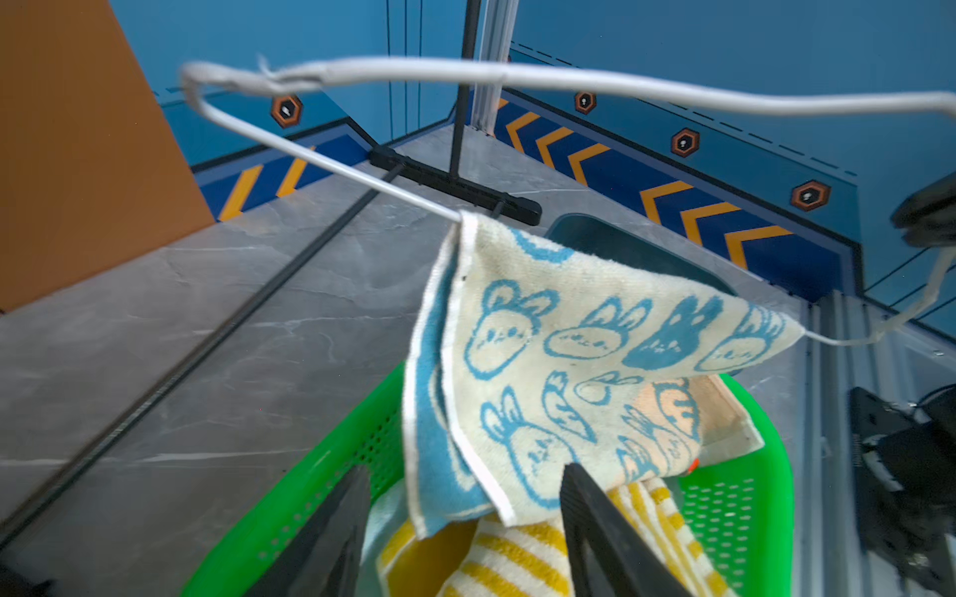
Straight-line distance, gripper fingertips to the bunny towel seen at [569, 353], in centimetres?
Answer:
12.2 centimetres.
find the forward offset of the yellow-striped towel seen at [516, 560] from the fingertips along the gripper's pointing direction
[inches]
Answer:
1.4 inches.
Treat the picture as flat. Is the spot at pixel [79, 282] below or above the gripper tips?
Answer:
Above.
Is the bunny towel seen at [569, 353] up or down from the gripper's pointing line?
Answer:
Down.
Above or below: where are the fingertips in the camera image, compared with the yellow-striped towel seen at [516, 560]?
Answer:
Above.
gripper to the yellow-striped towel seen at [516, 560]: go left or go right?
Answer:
Right.
